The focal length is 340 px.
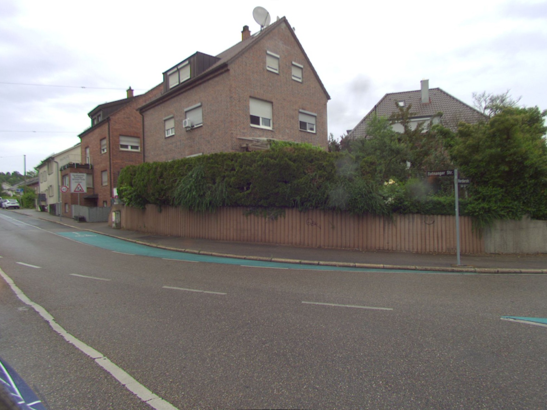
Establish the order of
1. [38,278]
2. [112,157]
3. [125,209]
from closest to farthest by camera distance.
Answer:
[38,278], [125,209], [112,157]

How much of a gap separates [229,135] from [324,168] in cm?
642

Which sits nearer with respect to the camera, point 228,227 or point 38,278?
point 38,278

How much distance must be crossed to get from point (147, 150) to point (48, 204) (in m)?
26.8

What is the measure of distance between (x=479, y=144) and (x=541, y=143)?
125 inches

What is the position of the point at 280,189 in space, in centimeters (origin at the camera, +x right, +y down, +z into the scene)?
(28, -64, 1442)

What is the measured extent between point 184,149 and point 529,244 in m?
18.7

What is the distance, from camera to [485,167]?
536 inches

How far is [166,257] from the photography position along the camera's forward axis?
38.9ft

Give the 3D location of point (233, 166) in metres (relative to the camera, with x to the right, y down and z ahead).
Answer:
(-1.79, -1.66, 15.21)

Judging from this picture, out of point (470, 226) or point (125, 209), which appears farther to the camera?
point (125, 209)

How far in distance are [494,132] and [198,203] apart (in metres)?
12.7

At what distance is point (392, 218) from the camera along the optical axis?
14.1 metres

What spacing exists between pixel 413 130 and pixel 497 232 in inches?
596

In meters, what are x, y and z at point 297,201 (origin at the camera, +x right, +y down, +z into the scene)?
(1.04, -0.17, 14.98)

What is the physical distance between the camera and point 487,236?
14.4m

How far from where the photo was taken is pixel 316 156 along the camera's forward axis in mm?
14204

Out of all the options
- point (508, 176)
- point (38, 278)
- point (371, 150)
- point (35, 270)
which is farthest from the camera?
point (371, 150)

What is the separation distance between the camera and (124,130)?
3010cm

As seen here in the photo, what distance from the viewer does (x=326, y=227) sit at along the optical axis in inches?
569

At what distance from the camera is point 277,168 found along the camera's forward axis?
563 inches

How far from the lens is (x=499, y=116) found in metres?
12.7

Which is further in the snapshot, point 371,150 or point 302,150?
point 371,150
